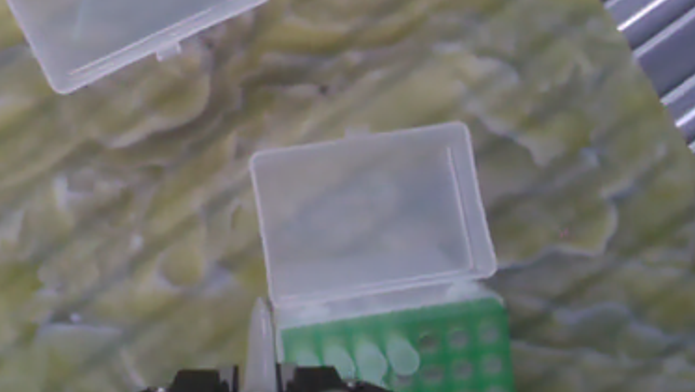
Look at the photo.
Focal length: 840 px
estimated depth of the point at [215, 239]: 0.58 metres.
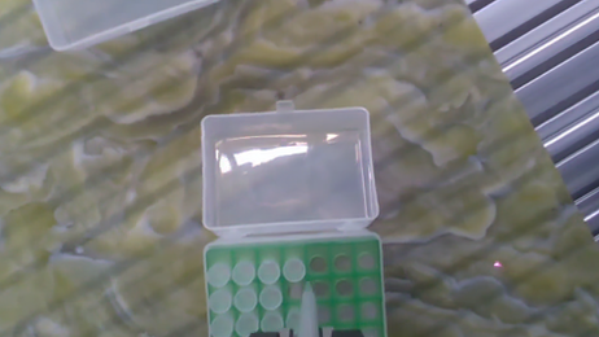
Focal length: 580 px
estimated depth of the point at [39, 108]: 0.53 metres.
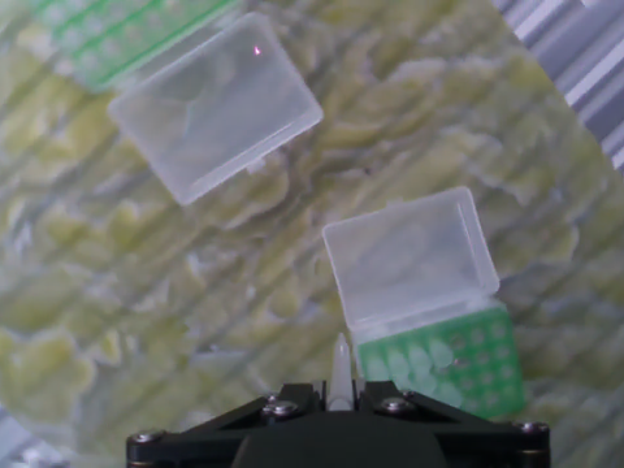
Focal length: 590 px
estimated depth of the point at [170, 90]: 0.46 metres.
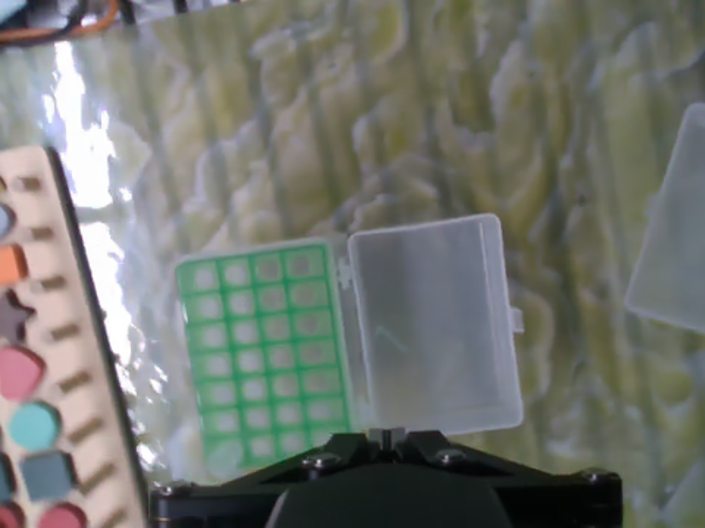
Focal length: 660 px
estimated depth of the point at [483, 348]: 0.50 metres.
